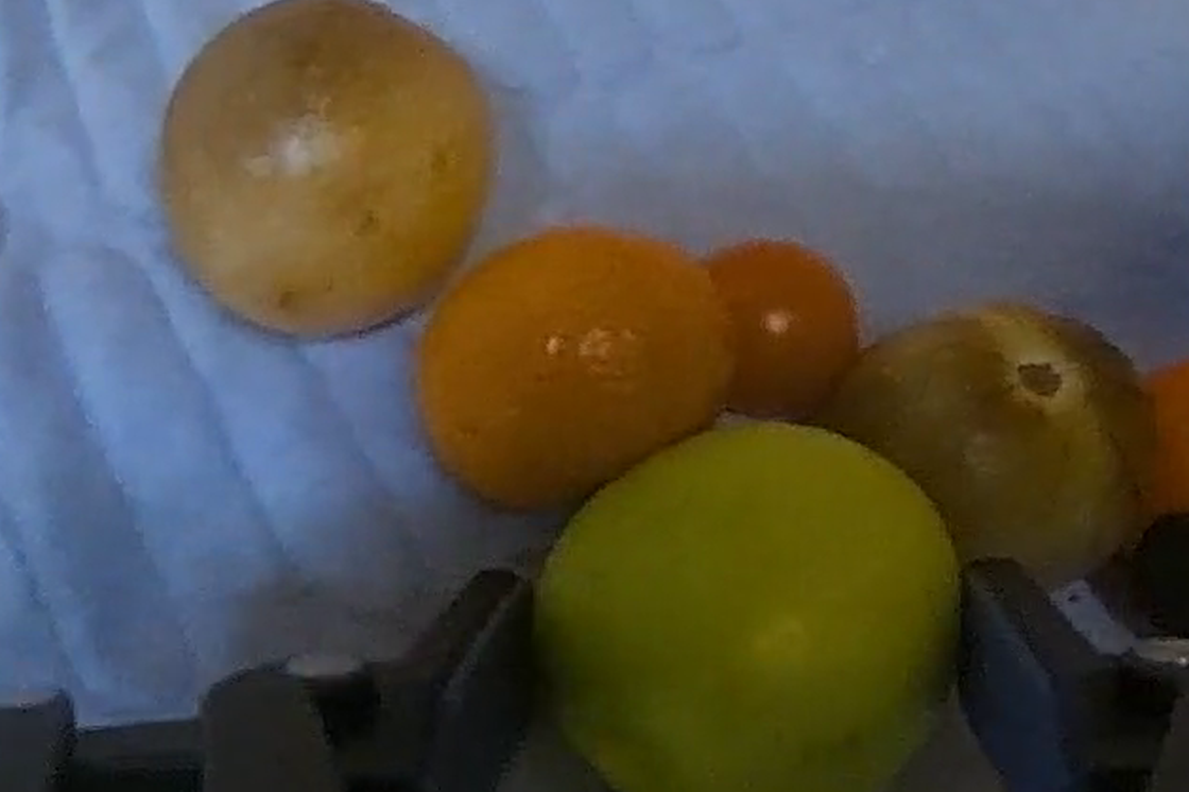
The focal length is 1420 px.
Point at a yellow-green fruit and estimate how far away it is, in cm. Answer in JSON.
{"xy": [743, 605], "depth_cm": 13.3}
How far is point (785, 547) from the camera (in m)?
0.136
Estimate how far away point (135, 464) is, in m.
0.162
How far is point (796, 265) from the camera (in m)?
0.196
